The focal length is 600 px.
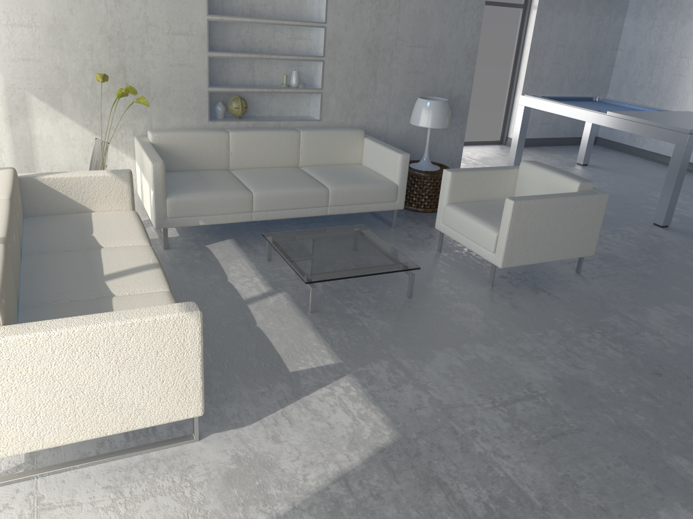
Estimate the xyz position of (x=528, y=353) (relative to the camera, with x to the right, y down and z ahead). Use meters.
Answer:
(0.94, 0.49, 3.09)

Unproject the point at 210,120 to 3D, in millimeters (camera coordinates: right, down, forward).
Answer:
(-1045, -1066, 4600)

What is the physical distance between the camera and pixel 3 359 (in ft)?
5.94

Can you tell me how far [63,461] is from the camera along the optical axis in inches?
84.6

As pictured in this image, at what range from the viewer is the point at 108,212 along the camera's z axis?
3.48 meters

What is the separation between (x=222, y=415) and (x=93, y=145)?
2707mm

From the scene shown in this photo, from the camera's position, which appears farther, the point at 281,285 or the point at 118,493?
the point at 281,285

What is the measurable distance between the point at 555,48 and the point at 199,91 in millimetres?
5225

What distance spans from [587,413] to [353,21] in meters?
3.50

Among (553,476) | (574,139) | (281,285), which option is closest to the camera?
(553,476)

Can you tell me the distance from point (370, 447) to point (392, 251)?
1617mm

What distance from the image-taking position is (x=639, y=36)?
7902mm

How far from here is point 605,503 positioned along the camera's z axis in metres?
2.16

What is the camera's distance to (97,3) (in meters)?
3.99

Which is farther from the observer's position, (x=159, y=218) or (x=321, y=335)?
(x=159, y=218)

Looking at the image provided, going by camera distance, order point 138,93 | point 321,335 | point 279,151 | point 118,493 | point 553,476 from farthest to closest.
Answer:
point 279,151, point 138,93, point 321,335, point 553,476, point 118,493

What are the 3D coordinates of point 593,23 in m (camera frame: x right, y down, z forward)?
(3.24, -3.10, 7.87)

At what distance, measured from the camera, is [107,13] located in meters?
4.04

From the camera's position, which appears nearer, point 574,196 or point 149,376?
point 149,376

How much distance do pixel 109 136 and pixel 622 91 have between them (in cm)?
688

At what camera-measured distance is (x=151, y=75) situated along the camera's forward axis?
14.1ft

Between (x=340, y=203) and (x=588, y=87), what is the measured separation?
5483 mm

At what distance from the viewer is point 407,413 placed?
256 centimetres
